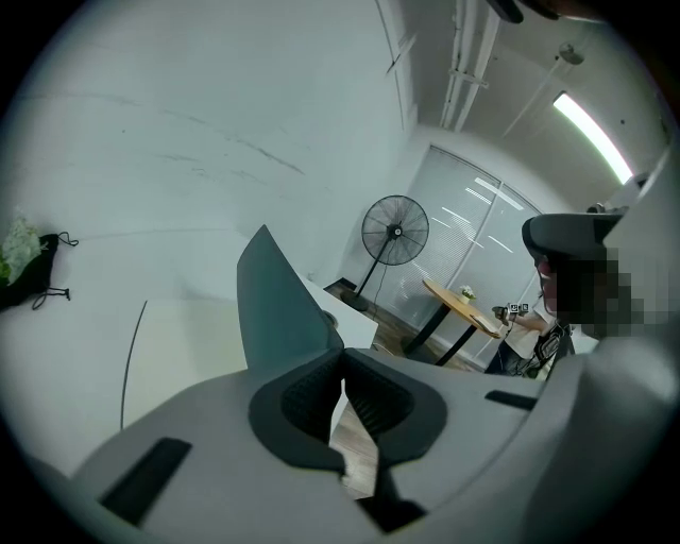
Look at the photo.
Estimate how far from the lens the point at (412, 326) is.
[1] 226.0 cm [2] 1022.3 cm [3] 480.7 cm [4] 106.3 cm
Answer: 1
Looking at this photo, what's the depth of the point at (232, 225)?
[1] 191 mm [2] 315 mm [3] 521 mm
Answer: 3
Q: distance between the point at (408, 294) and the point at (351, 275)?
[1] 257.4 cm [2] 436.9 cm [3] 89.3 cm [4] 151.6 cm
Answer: 3
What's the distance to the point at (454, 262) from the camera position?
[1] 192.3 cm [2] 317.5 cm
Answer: 1
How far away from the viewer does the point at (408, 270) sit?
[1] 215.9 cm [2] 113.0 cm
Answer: 1
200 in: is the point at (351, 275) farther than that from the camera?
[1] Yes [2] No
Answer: 2
